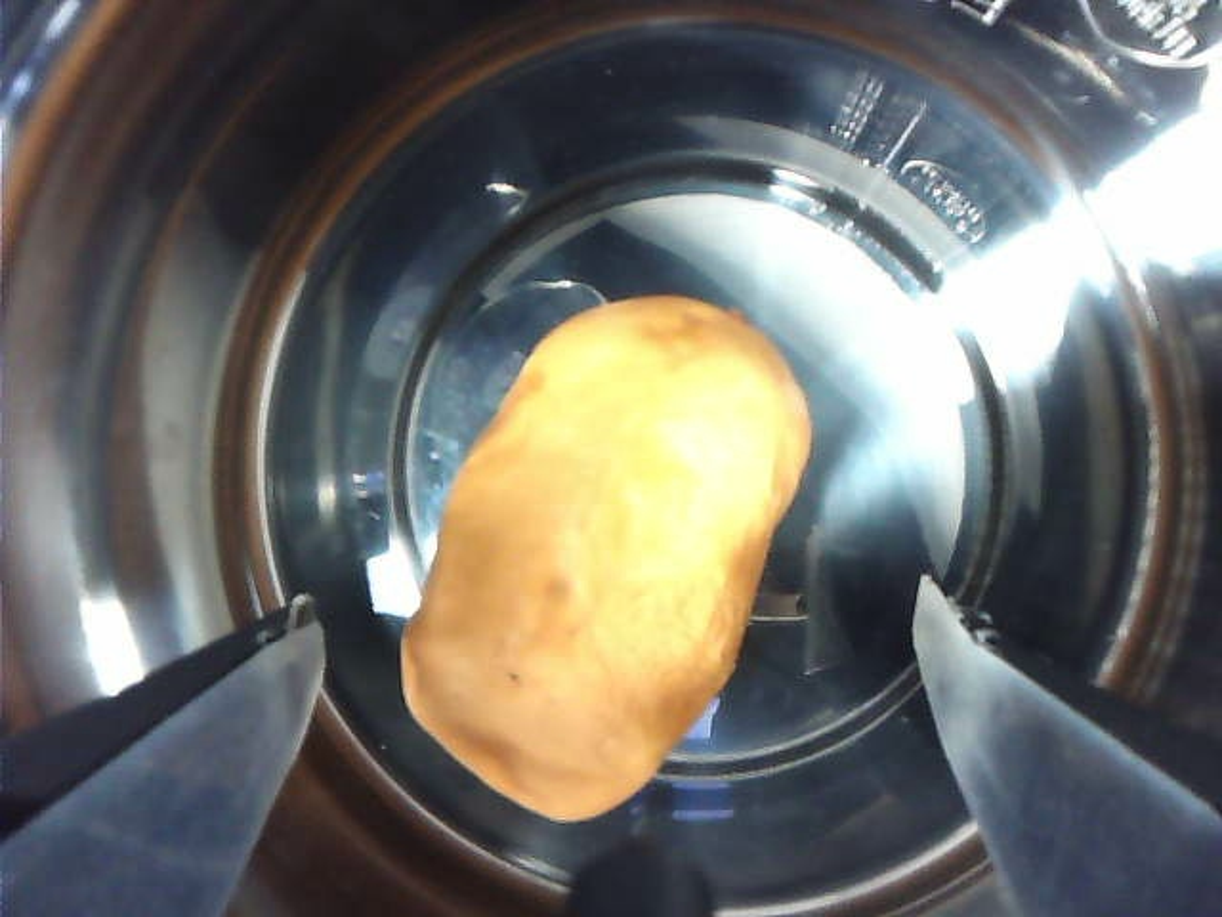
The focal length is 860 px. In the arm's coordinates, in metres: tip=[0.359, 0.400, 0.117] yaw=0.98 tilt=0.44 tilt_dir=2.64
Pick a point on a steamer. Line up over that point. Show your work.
Steamer: pixel (172, 383)
Where the gripper would land: (625, 622)
Offset right in the picture ≈ -0.087 m
Offset up in the picture ≈ 0.040 m
Picture right, in the arm's axes = (cos(yaw), sin(yaw)) = (cos(0.98), sin(0.98)) = (0.557, 0.830)
Picture up, in the arm's axes = (-sin(yaw), cos(yaw)) = (-0.830, 0.557)
Move = offset right · picture right + offset up · picture up = -0.087 · (0.557, 0.830) + 0.040 · (-0.830, 0.557) = (-0.082, -0.050) m
Target = tip + move = (0.359, 0.400) + (-0.082, -0.050) = (0.277, 0.350) m
Length of the move = √((-0.082)² + (-0.050)²) = 0.096 m
Lined up to begin with (within 0.02 m)? 0.096 ≥ 0.02, so no
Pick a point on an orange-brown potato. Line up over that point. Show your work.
Orange-brown potato: pixel (613, 553)
Where the gripper would land: (625, 622)
Offset right in the picture ≈ -0.001 m
Offset up in the picture ≈ 0.011 m
Picture right, in the arm's axes = (cos(yaw), sin(yaw)) = (cos(0.98), sin(0.98)) = (0.557, 0.830)
Picture up, in the arm's axes = (-sin(yaw), cos(yaw)) = (-0.830, 0.557)
Move = offset right · picture right + offset up · picture up = -0.001 · (0.557, 0.830) + 0.011 · (-0.830, 0.557) = (-0.010, 0.005) m
Target = tip + move = (0.359, 0.400) + (-0.010, 0.005) = (0.349, 0.405) m
Length of the move = √((-0.010)² + 0.005²) = 0.011 m
Lined up to begin with (within 0.02 m)? 0.011 < 0.02, so yes
